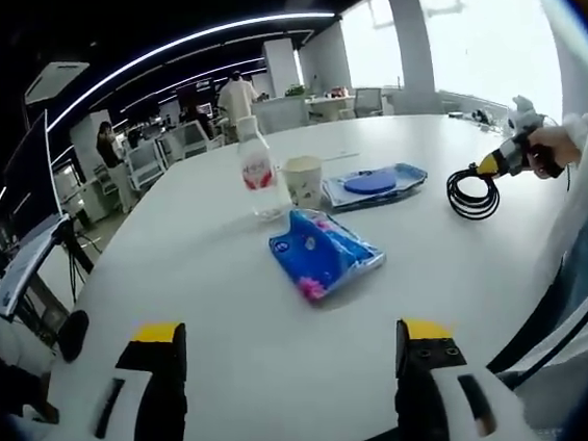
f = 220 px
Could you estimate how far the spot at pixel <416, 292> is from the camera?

8.1 inches.

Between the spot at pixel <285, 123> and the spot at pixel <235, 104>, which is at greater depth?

The spot at pixel <235, 104>.

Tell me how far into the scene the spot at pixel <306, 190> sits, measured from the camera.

13.9 inches.

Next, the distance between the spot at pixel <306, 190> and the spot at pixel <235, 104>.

103.3 inches.

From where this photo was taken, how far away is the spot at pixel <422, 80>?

83.3 inches.

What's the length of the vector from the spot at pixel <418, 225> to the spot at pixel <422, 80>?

119.0 inches.

